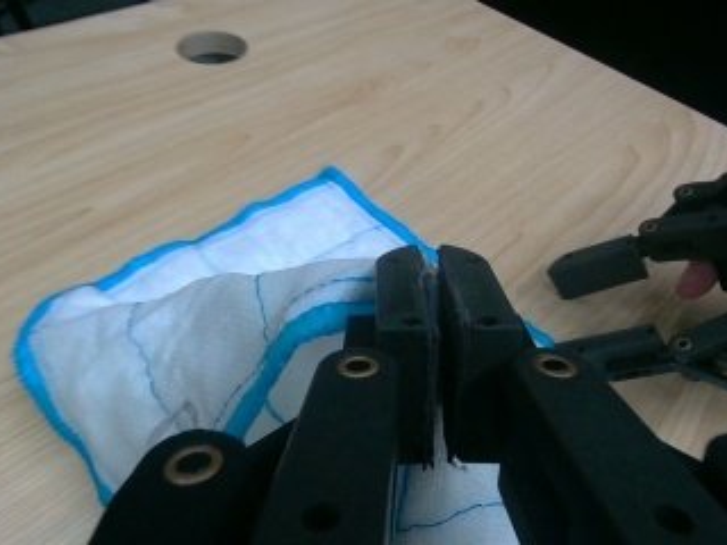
Question: Between the surface at (x=550, y=185) and the surface at (x=135, y=430), how far is it? Use a full sentence.
Answer: The straight-line distance between the surface at (x=135, y=430) and the surface at (x=550, y=185) is 25.5 centimeters.

Question: What is the depth value of the surface at (x=287, y=26)? Use a full sentence.
Answer: Judging by eye, the surface at (x=287, y=26) is 39.4 centimeters from the camera.

Question: Please identify which of the surface at (x=650, y=414) and the surface at (x=432, y=30) is nearest the camera. Use a full sentence.
Answer: In the comparison between the surface at (x=650, y=414) and the surface at (x=432, y=30), the closer to the camera is the surface at (x=650, y=414).

Question: Depth-wise, which is further back, the surface at (x=441, y=96) or the surface at (x=550, y=185)? Use a full sentence.
Answer: Comparing the surface at (x=441, y=96) with the surface at (x=550, y=185), the object at greater depth is the surface at (x=441, y=96).

Question: Where along the depth axis is the surface at (x=19, y=87), counting from the camera? Use a full sentence.
Answer: The distance from the camera to the surface at (x=19, y=87) is 31.3 centimeters.

